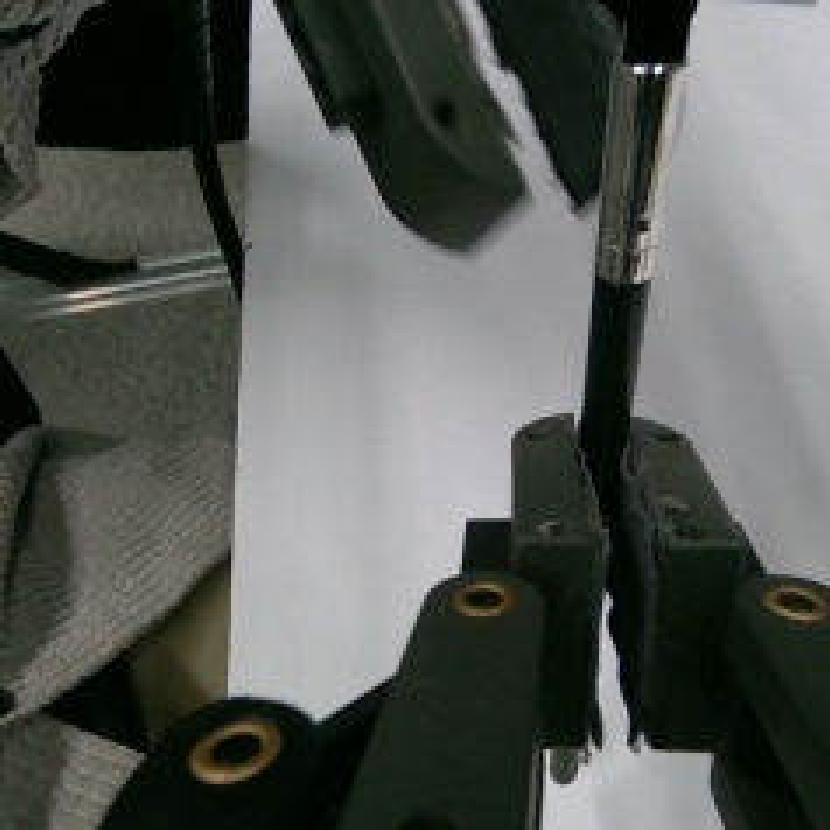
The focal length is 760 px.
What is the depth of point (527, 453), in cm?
9.8
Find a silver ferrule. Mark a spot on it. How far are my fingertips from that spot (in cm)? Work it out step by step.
Where the fingertips would meet: pixel (577, 464), depth ≈ 11.2 cm
Silver ferrule: pixel (646, 82), depth ≈ 7.0 cm
Forward = object depth - fingertip depth = 7.0 - 11.2 = -4.2 cm
Right of the fingertips ≈ 0.3 cm
Down from the fingertips ≈ -3.8 cm
Distance = √(forward² + right² + down²) = √((-4.2)² + 0.3² + (-3.8)²) = 5.7 cm
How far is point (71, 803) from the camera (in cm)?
25.0
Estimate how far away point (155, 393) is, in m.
1.095
